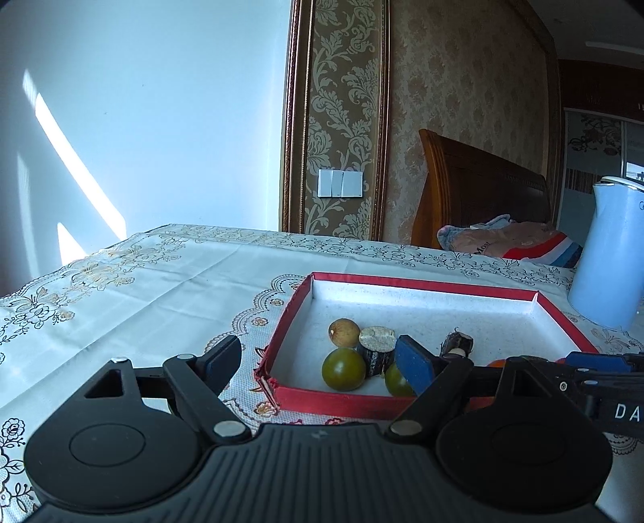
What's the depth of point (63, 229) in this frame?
Looks like 25.2in.

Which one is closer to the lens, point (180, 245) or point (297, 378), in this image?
Pretty sure it's point (297, 378).

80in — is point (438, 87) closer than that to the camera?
yes

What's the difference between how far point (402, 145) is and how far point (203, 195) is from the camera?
Point (402, 145) is farther by 11.9in.

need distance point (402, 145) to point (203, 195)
About 31.7in, straight-line.

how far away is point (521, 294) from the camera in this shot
Approximately 13.4in.

